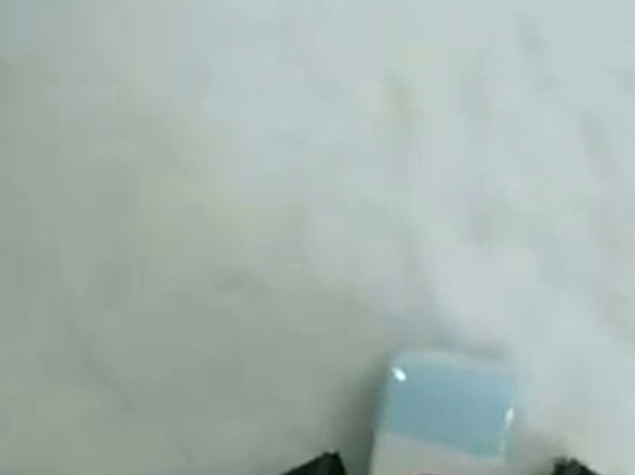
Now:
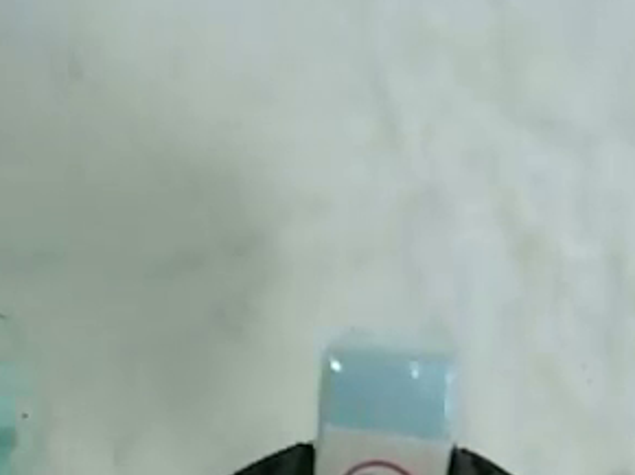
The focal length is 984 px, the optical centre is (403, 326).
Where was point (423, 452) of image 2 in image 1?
moved
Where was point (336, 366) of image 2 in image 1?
moved
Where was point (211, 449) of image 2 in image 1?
out of view
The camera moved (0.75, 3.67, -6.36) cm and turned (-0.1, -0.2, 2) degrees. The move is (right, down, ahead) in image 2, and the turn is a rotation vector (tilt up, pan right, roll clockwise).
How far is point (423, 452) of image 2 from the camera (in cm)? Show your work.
Same point in image 1: it moved, so can't triangulate
Depth by eye ≈ 13.0 cm
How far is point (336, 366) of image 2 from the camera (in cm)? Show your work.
Same point in image 1: it moved, so can't triangulate
Depth by eye ≈ 13.0 cm
